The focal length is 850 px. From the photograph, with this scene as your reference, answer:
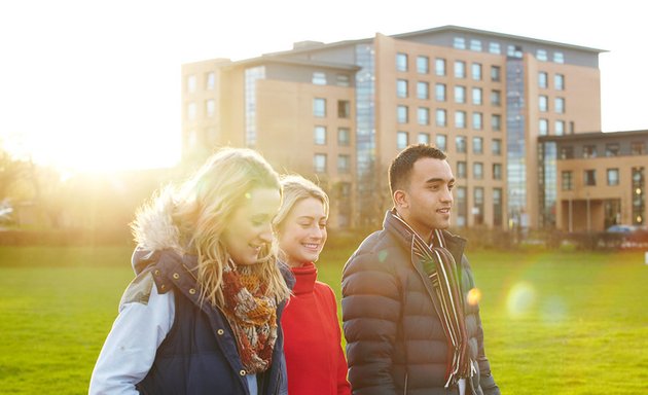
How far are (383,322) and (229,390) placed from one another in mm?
1646

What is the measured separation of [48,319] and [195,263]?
1810cm

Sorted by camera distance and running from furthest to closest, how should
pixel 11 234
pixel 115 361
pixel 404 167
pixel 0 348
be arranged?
pixel 11 234
pixel 0 348
pixel 404 167
pixel 115 361

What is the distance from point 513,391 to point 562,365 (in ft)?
7.89

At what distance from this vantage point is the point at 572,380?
476 inches

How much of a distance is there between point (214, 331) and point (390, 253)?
1884 millimetres

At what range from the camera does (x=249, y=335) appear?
11.2 ft

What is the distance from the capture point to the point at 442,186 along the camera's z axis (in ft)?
16.9

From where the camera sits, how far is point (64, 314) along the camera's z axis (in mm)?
21344

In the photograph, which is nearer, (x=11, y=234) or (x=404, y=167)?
(x=404, y=167)

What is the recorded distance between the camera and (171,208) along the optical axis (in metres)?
3.40

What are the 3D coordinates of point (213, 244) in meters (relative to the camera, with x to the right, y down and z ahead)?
(-0.44, 0.18, 3.35)

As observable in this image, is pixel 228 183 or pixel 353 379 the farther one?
pixel 353 379

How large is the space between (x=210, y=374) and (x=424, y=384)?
185cm

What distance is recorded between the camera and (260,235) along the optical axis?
11.4ft

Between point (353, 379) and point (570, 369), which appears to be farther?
point (570, 369)

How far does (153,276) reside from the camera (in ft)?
10.6

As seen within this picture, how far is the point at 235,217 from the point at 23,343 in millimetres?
14075

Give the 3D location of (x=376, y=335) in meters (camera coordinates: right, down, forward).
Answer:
(0.30, 0.77, 4.77)

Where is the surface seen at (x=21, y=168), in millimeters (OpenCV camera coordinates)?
(-24978, -2417, 70250)

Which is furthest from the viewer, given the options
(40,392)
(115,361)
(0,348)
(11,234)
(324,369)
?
(11,234)

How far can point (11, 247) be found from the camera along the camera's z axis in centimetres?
5541

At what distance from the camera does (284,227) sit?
4.75m
